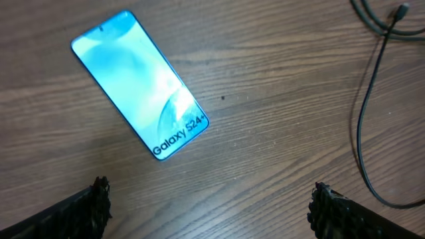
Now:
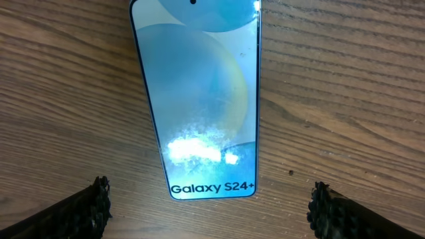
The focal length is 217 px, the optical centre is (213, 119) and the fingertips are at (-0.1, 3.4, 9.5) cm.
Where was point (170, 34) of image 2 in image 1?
[99, 50]
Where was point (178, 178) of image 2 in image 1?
[153, 141]
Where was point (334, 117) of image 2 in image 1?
[217, 50]
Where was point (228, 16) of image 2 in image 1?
[121, 27]
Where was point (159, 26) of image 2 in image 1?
[91, 49]
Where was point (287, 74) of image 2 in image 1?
[174, 42]
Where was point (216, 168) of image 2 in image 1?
[171, 117]
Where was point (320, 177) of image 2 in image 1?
[243, 91]
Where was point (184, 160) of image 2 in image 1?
[149, 124]
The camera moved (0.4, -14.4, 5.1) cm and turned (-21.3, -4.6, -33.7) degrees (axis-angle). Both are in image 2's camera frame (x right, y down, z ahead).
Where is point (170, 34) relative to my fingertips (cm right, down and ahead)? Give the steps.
Match in image 1: (99, 50)
Lens distortion: small
Corrected for the turn = (99, 50) rotated by (21.3, 4.6, 33.7) degrees = (188, -114)
Disparity in y = -114 − 34 = -148 px
Pixels from centre = -114 − 119 = -233 px
Depth = (focal length × move down − pixels from centre × move ahead) ÷ disparity = (217 × (-14.4) − (-233) × 5.1) ÷ (-148) = (-3124.8 − (-1188.3)) ÷ (-148) = -1936.5 ÷ (-148) = 13.1 cm
Right of the camera = (x − centre x) × depth ÷ focal length = (170 − 213) × 13.1 ÷ 217 = -2.6 cm
Down from the camera = (y − centre y) × depth ÷ focal length = (34 − 119) × 13.1 ÷ 217 = -5.1 cm
From the fingertips = (right, down, depth) − fingertips = (-2.6, -5.1, 13.1) − (-0.1, 3.4, 9.5) = (-2.5, -8.5, 3.6) cm
Would closing now pinch that exact spot? no
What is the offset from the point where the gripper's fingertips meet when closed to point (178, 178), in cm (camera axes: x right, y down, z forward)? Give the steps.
Match in image 1: (153, 141)
Lens distortion: small
Corrected for the turn = (153, 141) rotated by (21.3, 4.6, 33.7) degrees = (189, 30)
Disparity in y = 30 − 178 = -148 px
Pixels from centre = 30 − 119 = -89 px
Depth = (focal length × move down − pixels from centre × move ahead) ÷ disparity = (217 × (-14.4) − (-89) × 5.1) ÷ (-148) = (-3124.8 − (-453.9)) ÷ (-148) = -2670.9 ÷ (-148) = 18.0 cm
Right of the camera = (x − centre x) × depth ÷ focal length = (178 − 213) × 18.0 ÷ 217 = -2.9 cm
Down from the camera = (y − centre y) × depth ÷ focal length = (178 − 119) × 18.0 ÷ 217 = 4.9 cm
From the fingertips = (right, down, depth) − fingertips = (-2.9, 4.9, 18.0) − (-0.1, 3.4, 9.5) = (-2.8, 1.5, 8.5) cm
Would closing now pinch that exact spot? no
